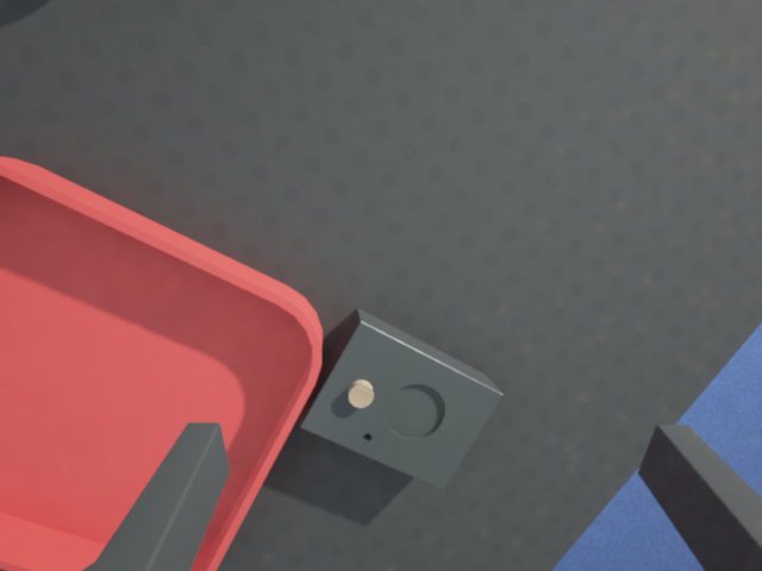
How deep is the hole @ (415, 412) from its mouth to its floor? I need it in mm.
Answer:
3 millimetres.
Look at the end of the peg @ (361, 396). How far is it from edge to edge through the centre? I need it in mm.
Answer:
16 millimetres.
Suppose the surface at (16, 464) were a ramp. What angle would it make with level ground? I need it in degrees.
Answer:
0 deg.
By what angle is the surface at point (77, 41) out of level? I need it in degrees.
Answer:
0 deg.
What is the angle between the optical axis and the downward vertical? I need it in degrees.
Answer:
13 deg.
